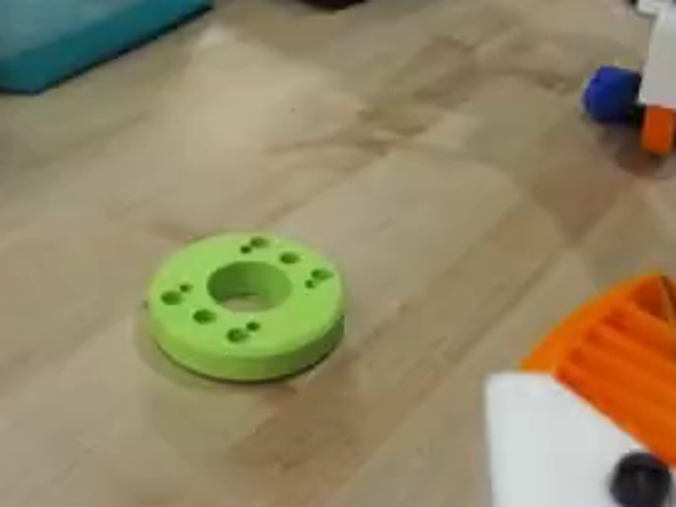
Subtracting the depth of point (298, 431) from that of point (79, 200) gives 5.0 inches.
distance from point (669, 237) to point (301, 431) is roughly 10.6 inches
Point (433, 417) is at a depth of 15.2 inches.
